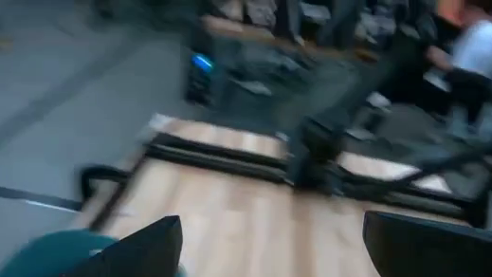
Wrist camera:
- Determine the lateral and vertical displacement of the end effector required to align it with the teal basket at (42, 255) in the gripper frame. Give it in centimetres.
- Left by 24.3 centimetres, down by 15.3 centimetres.
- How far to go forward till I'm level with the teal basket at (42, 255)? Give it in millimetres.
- Approximately 200 millimetres.
